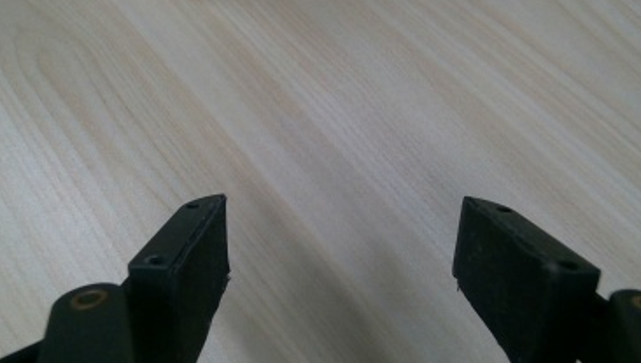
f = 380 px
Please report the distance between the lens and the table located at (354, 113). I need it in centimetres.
Approximately 14.9 centimetres

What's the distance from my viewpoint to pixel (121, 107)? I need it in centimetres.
Approximately 14.3 centimetres

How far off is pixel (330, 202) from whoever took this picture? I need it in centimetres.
Approximately 13.8 centimetres

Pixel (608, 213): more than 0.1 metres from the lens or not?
Yes

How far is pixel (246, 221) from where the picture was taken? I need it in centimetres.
Approximately 13.4 centimetres

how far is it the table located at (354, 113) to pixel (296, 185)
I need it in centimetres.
Approximately 3.7 centimetres

